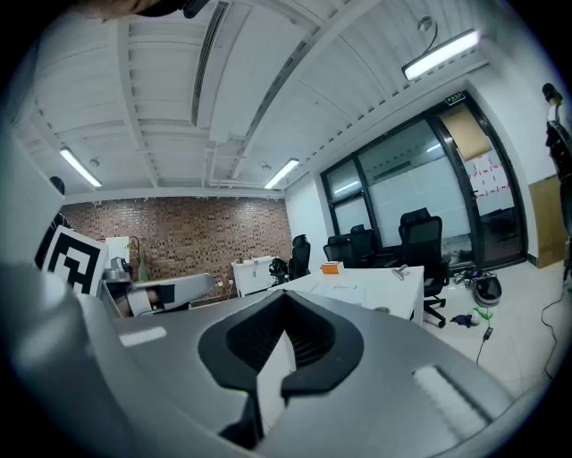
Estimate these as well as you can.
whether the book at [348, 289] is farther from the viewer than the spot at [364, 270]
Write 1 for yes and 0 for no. 0
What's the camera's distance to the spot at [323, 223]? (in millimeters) Close to 2875 millimeters.
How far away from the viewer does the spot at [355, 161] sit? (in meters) It's roughly 2.445 meters from the lens.
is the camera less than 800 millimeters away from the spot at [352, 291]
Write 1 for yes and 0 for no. 1
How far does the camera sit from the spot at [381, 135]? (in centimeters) Around 191.6 centimeters.
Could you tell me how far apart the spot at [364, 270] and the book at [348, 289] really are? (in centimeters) 32.1 centimeters
